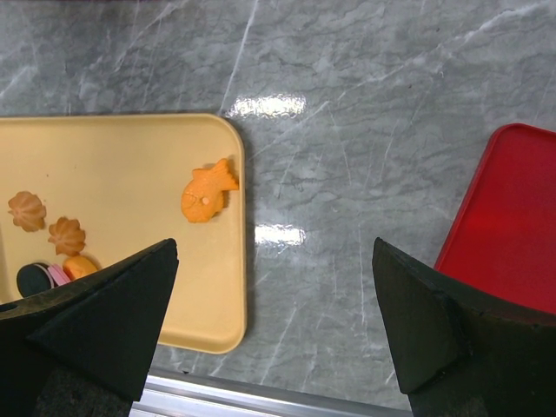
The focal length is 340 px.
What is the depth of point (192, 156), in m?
0.305
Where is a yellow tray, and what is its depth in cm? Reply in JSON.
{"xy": [115, 173], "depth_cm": 32.9}
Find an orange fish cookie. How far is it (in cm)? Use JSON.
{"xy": [201, 197], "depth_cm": 29.2}
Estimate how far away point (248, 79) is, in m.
0.283
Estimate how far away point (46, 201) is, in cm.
35.7
